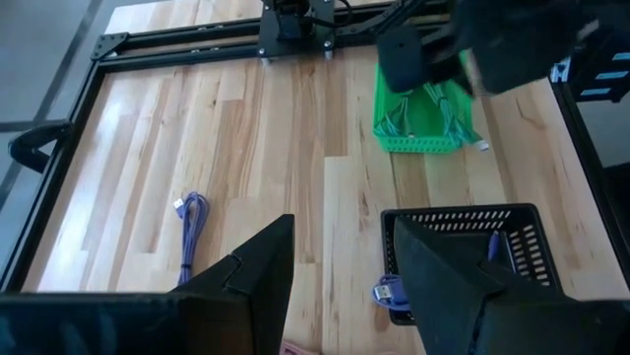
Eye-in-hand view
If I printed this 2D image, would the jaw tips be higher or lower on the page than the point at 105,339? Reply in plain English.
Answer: In the 2D image, the jaw tips appear higher than the point at 105,339.
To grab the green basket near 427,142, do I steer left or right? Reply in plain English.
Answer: Right!
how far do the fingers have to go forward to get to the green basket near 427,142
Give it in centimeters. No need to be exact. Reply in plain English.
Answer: 29 cm along the approach axis.
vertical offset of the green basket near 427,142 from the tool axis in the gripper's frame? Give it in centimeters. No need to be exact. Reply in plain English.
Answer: The gripper should go 3 cm down.
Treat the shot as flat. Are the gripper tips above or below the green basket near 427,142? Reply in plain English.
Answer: The gripper tips appear below the green basket near 427,142 in the shot.
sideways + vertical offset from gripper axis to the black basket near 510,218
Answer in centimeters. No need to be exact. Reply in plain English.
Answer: Shift 20 cm right and 10 cm down.
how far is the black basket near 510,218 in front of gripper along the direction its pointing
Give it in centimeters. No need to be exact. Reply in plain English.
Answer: That'd be 21 cm.
